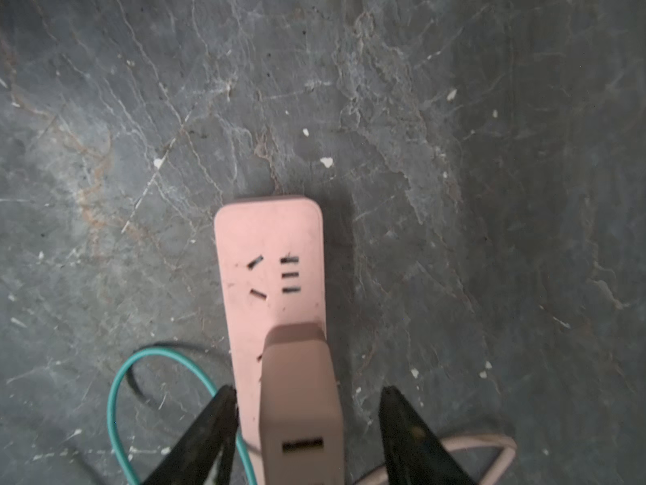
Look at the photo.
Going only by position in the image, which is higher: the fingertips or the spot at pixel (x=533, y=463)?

The fingertips

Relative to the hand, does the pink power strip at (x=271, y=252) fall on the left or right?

Left

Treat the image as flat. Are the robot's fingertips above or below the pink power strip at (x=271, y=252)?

Below

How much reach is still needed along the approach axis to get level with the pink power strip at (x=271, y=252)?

36mm

